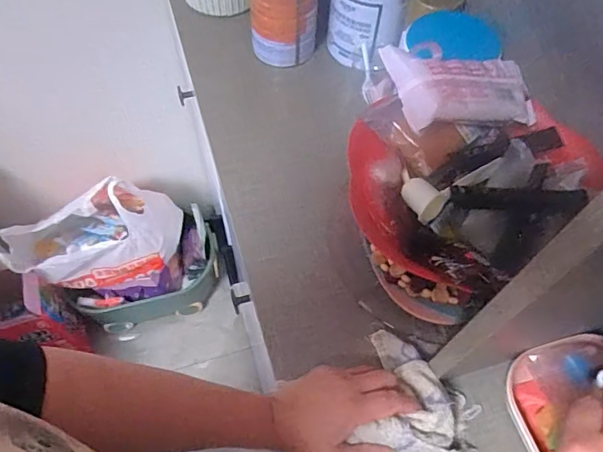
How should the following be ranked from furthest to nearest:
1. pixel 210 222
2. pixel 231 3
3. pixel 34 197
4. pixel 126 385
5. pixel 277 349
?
pixel 210 222 → pixel 34 197 → pixel 231 3 → pixel 277 349 → pixel 126 385

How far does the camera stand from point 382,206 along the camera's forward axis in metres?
0.488

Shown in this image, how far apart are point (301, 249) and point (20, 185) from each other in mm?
992

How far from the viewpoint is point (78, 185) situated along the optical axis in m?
1.313

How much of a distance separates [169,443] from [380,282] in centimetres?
27.4

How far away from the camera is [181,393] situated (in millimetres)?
415

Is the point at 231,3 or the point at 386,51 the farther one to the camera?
the point at 231,3

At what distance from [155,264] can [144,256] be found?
5.6 cm

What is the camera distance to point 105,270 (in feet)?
3.745

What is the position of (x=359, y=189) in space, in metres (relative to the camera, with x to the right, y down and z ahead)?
(0.061, -0.038, 0.501)

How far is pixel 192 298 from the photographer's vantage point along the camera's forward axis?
4.496ft

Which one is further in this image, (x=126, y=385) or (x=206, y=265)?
(x=206, y=265)

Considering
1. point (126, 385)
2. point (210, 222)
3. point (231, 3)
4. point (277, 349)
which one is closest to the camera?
point (126, 385)

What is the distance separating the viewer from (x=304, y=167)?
0.638 meters

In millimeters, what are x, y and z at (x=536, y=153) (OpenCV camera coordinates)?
(234, -72, 478)

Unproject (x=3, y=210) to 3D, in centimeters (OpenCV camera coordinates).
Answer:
(-79.4, -4.1, 123.5)

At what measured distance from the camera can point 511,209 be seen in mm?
436

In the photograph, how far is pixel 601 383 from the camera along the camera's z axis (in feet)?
1.281

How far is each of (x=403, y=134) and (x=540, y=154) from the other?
13.7 centimetres

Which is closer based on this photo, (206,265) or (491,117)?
(491,117)

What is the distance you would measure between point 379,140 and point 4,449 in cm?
39.9

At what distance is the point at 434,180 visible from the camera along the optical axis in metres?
0.466

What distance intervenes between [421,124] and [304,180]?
225 millimetres
